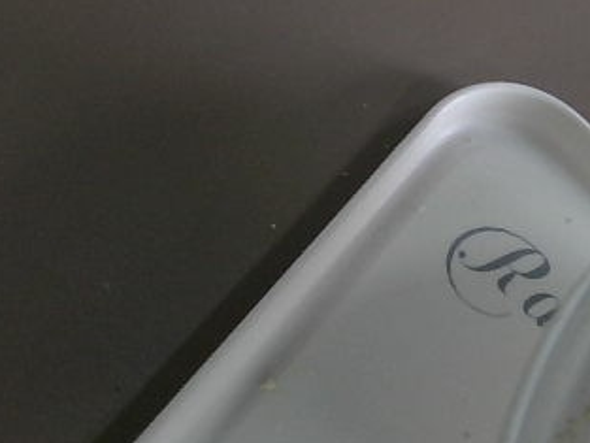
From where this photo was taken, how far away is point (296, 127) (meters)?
0.23 meters

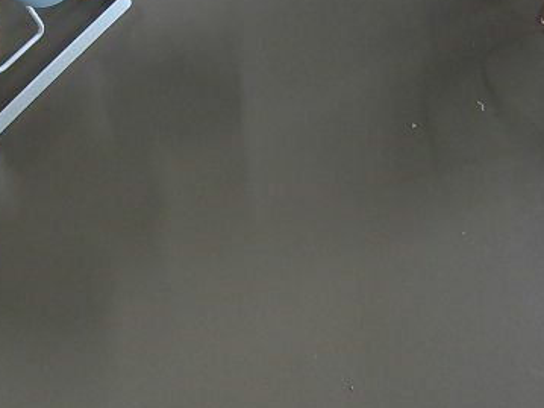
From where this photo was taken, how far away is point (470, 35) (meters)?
0.47 meters

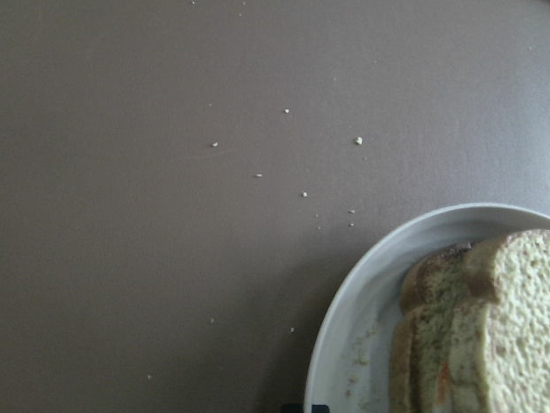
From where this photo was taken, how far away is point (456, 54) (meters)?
0.25 meters

